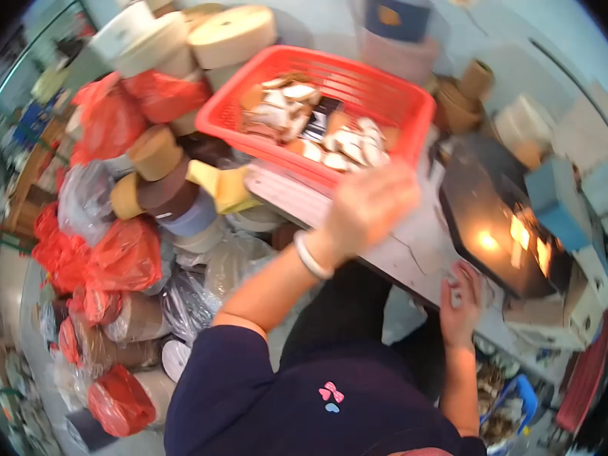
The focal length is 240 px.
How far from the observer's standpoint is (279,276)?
317 mm

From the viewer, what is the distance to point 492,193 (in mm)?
260

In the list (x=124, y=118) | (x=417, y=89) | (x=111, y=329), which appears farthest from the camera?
(x=111, y=329)

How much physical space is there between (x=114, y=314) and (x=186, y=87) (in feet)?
2.925

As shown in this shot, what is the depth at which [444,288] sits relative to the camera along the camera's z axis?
1.123 feet

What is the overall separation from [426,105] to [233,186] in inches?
20.52

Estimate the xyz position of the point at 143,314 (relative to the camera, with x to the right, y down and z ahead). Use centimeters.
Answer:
(-73.7, 38.5, 83.2)

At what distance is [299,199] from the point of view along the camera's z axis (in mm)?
454

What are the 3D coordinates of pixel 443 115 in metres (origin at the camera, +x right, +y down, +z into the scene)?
(0.352, -0.289, 0.468)

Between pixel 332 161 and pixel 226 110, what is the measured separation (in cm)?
25.4

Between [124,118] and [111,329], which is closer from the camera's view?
[124,118]

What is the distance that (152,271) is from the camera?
74.2 cm

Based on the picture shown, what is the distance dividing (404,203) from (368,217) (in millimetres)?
55

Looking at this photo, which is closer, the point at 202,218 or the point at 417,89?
the point at 417,89

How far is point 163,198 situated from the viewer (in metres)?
0.654

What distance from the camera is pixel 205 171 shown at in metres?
0.610

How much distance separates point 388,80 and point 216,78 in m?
0.511

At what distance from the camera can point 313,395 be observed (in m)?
0.201

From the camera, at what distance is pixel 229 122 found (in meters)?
0.456

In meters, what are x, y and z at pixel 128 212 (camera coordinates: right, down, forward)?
(-0.617, -0.062, 0.656)

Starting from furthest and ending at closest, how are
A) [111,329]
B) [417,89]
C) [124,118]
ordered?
[111,329]
[124,118]
[417,89]

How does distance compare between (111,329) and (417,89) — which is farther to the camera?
(111,329)

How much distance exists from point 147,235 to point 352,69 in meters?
0.844
